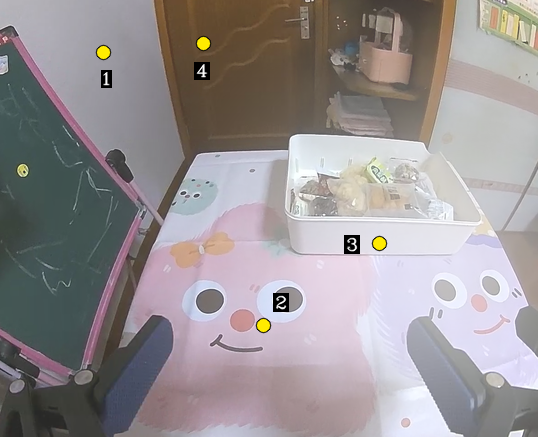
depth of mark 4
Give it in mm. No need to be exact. The image puts mark 4 at a depth of 1314 millimeters.
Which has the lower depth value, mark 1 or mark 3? Looking at mark 1 and mark 3, what sits nearer the lens is mark 3.
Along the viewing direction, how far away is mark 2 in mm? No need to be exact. The distance from the camera to mark 2 is 352 millimeters.
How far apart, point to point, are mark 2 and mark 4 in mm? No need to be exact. The actual distance between mark 2 and mark 4 is close to 1530 millimeters.
